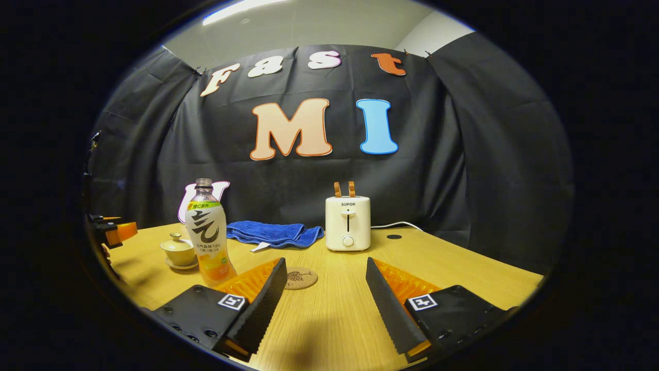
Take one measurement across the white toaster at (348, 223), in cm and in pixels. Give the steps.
True size ≈ 13.1 cm
Edges: (325, 223), (370, 223)
Apparent size = 370 − 325 = 45 px
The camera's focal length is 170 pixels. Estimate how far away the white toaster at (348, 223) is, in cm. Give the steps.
Distance = focal length × true size / apparent size = 170 × 13.1 / 45 = 49.5 cm
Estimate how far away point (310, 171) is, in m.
0.735
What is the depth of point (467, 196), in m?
0.632
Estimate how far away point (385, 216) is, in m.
0.722
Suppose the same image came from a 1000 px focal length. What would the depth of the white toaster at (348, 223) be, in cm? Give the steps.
Distance = focal length × true size / apparent size = 1000 × 13.1 / 45 = 291.1 cm
